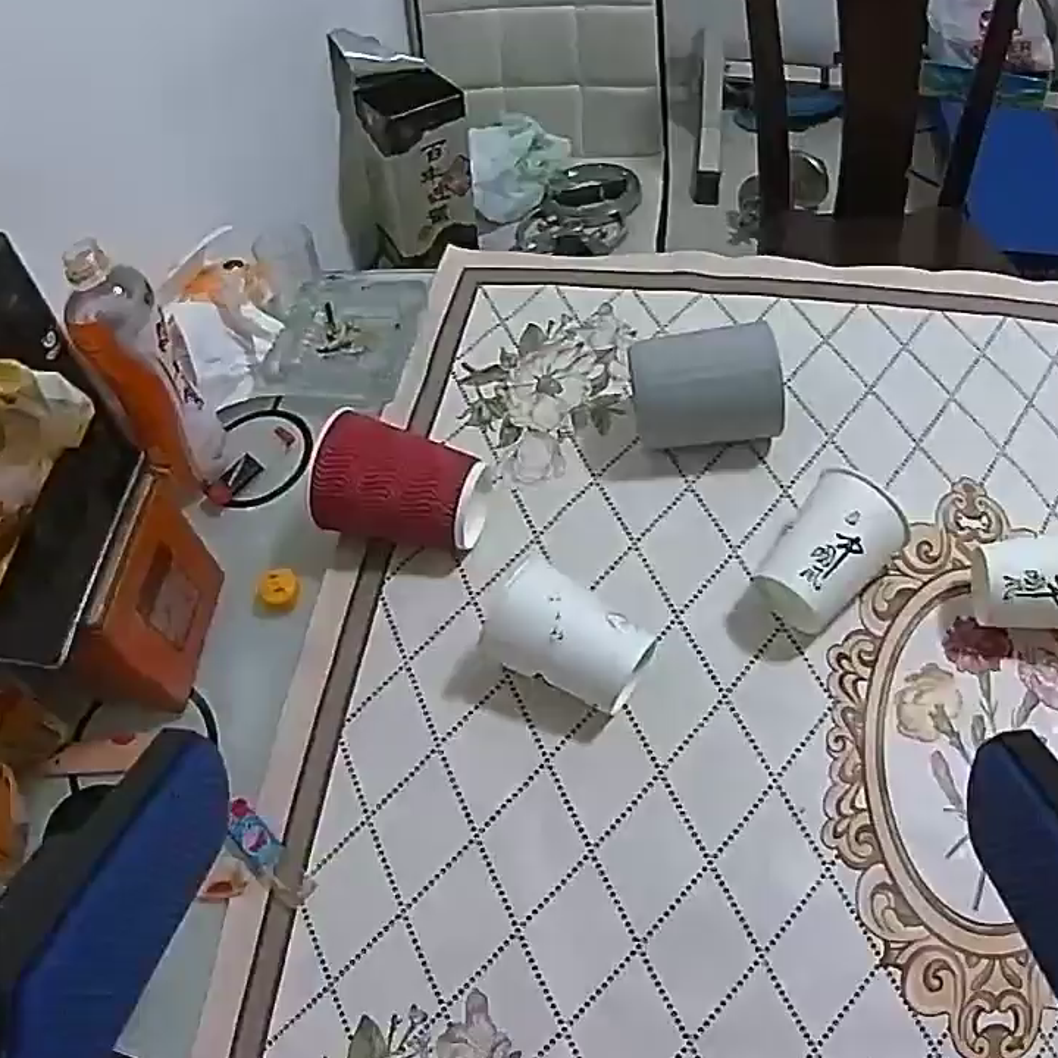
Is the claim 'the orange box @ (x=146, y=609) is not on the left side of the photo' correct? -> no
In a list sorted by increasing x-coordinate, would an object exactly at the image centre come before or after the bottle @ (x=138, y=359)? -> after
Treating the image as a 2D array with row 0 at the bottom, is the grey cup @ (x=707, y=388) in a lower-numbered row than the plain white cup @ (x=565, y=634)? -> no
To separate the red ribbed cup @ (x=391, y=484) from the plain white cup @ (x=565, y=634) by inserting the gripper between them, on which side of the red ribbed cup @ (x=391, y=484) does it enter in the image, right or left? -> right
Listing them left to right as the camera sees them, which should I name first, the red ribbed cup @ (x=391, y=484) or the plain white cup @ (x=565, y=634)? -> the red ribbed cup
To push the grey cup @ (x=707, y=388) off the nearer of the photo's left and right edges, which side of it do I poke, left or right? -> left
